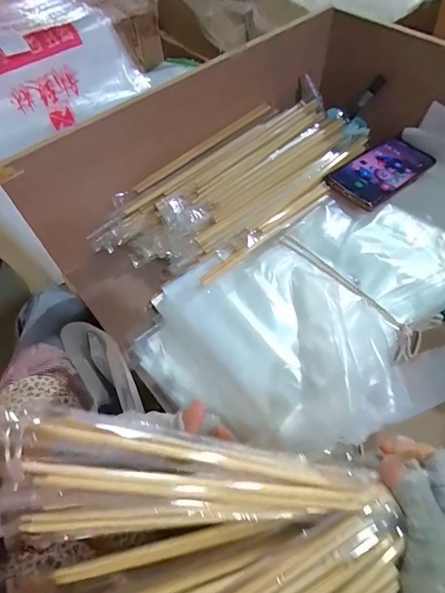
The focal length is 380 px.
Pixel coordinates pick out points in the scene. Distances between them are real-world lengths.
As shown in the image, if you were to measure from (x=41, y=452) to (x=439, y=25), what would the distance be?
3.446 ft

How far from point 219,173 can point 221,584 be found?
1.427 feet

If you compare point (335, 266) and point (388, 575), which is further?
point (335, 266)

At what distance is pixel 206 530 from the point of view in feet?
0.911

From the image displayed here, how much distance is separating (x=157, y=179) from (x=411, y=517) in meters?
0.451

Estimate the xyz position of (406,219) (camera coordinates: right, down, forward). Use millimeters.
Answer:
(231, -97, 470)

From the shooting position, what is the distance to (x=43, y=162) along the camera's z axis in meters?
0.394

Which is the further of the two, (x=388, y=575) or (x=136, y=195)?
(x=136, y=195)

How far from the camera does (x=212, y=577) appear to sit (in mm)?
254

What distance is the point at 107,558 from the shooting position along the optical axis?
28.2cm

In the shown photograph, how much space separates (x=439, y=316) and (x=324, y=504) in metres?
0.260

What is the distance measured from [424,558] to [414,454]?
0.255 feet

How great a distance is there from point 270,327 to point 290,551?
0.206m

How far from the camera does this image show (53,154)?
0.391m

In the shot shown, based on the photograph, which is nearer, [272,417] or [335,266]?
[272,417]

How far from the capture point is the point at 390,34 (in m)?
0.615

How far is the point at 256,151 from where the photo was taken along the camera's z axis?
525mm

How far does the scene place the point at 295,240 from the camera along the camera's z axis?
464 millimetres

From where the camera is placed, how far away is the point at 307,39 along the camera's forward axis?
52.0cm

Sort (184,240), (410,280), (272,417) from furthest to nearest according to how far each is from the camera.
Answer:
(184,240) > (410,280) > (272,417)

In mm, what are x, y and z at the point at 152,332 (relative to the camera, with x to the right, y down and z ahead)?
(-82, 42, 438)

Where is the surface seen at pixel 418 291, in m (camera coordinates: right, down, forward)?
(0.210, -0.005, 0.402)

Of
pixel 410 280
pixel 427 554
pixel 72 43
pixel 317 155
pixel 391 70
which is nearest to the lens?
pixel 427 554
